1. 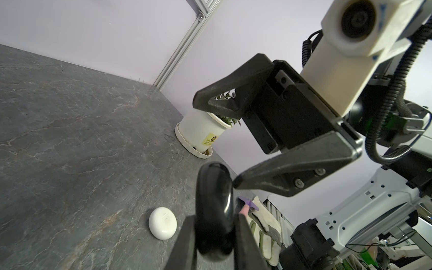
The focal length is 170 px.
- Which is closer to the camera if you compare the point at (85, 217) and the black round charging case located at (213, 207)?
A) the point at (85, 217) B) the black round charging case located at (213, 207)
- B
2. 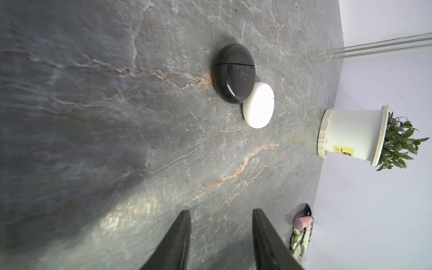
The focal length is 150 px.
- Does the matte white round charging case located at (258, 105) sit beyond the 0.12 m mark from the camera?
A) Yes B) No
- A
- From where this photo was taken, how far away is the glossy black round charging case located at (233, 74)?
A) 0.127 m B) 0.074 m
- A
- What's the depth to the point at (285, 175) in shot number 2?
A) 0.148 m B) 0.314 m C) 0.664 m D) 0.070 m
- B
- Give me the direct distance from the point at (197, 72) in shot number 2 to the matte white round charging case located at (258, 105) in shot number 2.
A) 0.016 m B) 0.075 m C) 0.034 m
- B
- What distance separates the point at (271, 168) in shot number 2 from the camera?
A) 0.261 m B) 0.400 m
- A
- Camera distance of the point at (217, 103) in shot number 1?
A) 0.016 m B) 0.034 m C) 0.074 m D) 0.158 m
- D
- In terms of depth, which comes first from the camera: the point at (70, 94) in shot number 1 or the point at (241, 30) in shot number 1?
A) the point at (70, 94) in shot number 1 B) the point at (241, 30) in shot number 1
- A
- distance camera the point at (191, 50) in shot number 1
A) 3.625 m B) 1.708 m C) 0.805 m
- C
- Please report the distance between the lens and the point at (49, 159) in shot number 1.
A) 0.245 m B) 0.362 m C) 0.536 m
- A
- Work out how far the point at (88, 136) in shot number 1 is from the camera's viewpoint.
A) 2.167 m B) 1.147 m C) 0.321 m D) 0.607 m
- C
